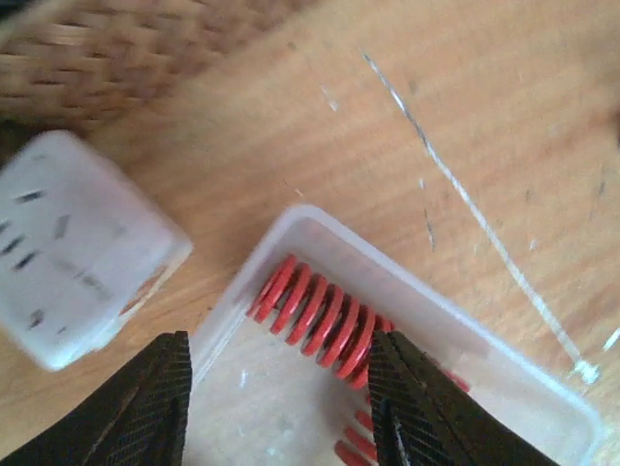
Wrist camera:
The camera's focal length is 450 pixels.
[request] What offset, measured in the gripper's frame, separates the fingertips from the wicker basket @ (108, 39)? Use millimetres. Answer in a sentence.
[reply] I'd say 54 mm to the left, 55 mm up and 77 mm forward.
[request] How much lateral travel brings the tool tip in line with the large spring @ (333, 324)? Use millimetres. Answer in a sentence.
[reply] That's 20 mm to the right.
[request] By how much should the gripper move forward to bring its tips level with the large spring @ (333, 324)? Use millimetres. Tell me briefly.
[reply] 55 mm ahead.
